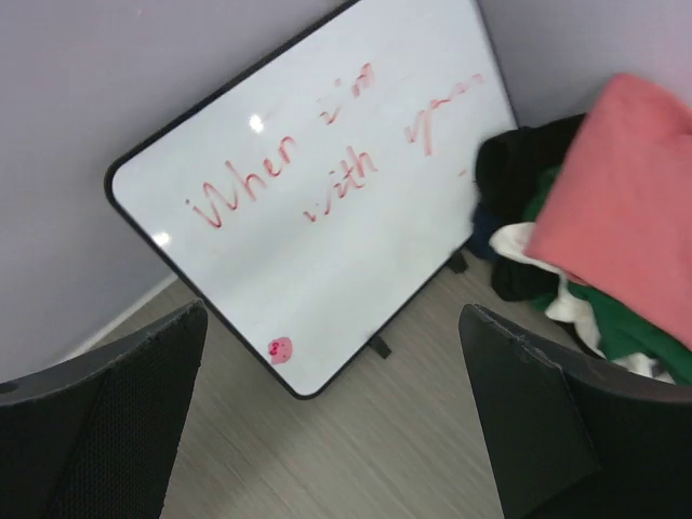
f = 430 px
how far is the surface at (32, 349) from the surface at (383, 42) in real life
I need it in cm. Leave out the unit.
46.9

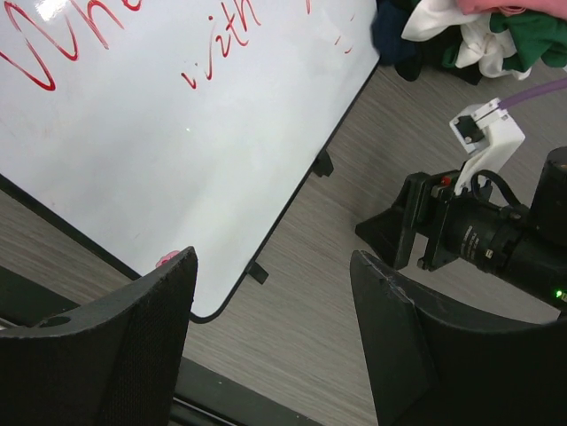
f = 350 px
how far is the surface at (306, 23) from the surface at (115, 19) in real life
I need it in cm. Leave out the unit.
19.1

